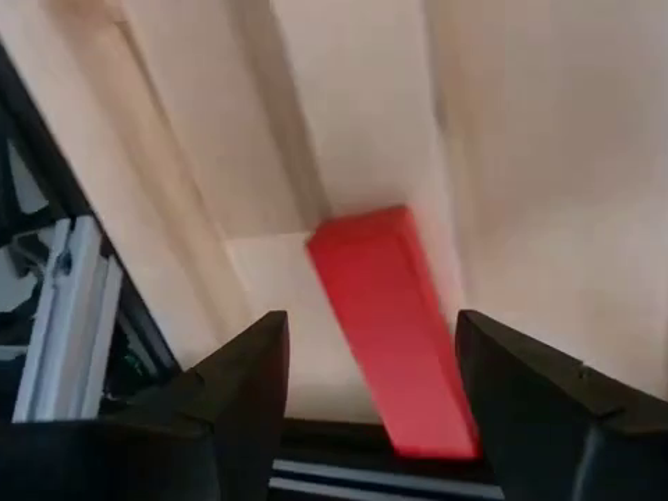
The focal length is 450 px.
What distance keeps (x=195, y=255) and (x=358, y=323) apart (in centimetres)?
7.0

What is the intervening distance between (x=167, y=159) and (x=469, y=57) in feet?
0.324

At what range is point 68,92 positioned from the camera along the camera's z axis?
0.149 m

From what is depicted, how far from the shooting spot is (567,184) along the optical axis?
0.376 feet

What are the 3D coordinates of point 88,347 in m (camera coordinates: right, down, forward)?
(-0.092, 0.036, 0.170)

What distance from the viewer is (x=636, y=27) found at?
0.094m

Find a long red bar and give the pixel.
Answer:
(393, 331)

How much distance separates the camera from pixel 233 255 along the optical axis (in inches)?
6.44

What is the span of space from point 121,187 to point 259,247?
0.183 ft

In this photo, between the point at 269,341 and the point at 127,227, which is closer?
the point at 269,341

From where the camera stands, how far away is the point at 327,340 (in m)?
0.171

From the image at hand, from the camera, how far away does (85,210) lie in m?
0.174

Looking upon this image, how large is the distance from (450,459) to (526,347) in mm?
100

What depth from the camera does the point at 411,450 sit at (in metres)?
0.167

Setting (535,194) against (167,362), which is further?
(167,362)

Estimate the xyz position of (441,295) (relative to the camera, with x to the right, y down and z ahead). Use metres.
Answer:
(0.034, 0.014, 0.144)

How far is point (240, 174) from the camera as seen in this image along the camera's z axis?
144 millimetres
